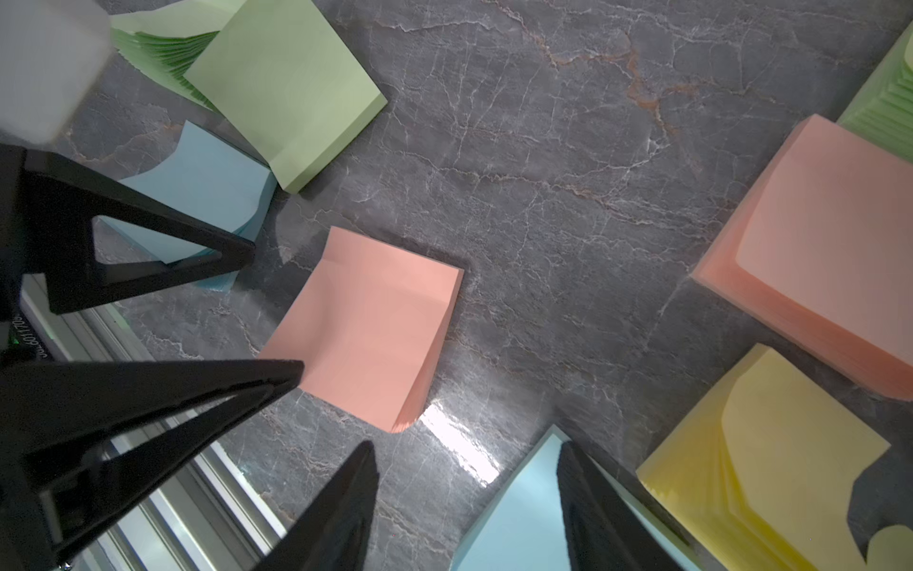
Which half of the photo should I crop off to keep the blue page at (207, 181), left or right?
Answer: Right
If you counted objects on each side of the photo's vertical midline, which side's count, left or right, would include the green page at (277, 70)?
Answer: Left
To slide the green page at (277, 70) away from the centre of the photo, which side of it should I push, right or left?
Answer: Right
